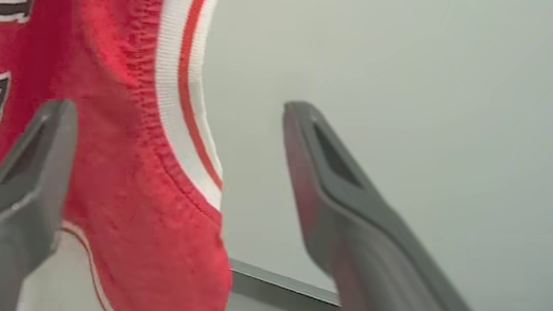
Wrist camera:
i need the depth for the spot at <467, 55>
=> 61.0 cm.
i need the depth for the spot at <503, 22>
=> 58.9 cm.
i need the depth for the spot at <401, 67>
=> 62.6 cm.
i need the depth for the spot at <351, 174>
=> 9.3 cm.
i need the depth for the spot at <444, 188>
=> 69.2 cm.
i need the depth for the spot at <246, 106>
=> 67.5 cm.
